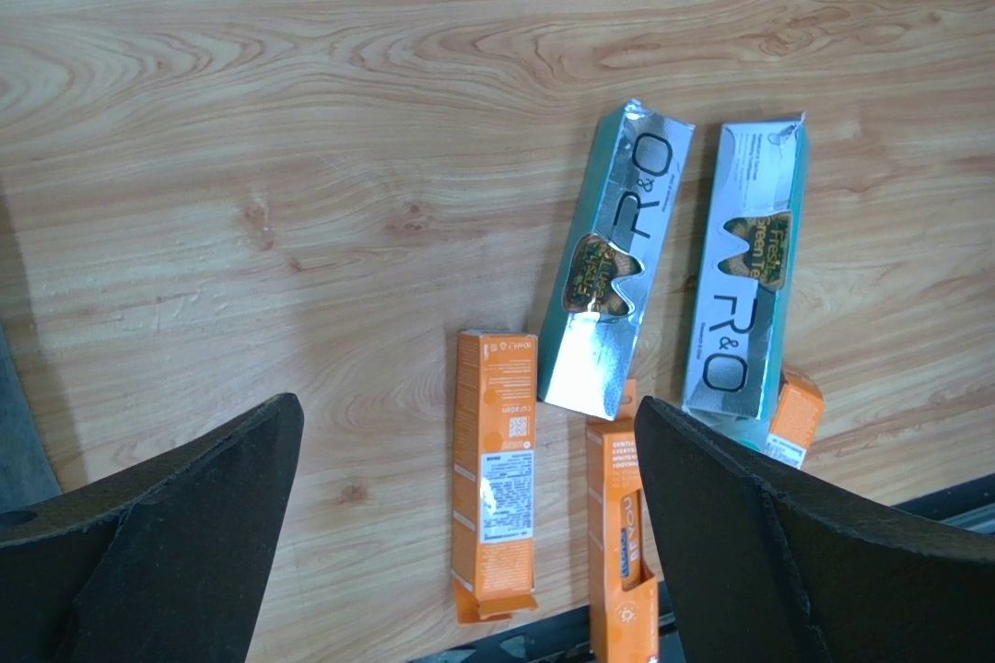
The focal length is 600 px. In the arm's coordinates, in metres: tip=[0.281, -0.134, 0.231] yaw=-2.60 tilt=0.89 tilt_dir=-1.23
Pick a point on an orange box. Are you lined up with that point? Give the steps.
Orange box: pixel (493, 572)
Spot straight below the gripper: (384, 366)
Error right in the image ≈ 0.062 m
Error up in the image ≈ -0.121 m
Image right, in the arm's axes = (cos(yaw), sin(yaw)) = (cos(-2.60), sin(-2.60)) = (-0.857, -0.516)
Image up, in the arm's axes = (-sin(yaw), cos(yaw)) = (0.516, -0.857)
Move = error right * image right + error up * image up = 0.062 * (-0.857, -0.516) + (-0.121) * (0.516, -0.857) = (-0.116, 0.072) m
Target = tip + move = (0.281, -0.134) + (-0.116, 0.072) = (0.165, -0.062) m
Length of the move = sqrt((-0.116)^2 + 0.072^2) = 0.137 m
Lined up (within 0.02 m)? 0.137 >= 0.02, so no
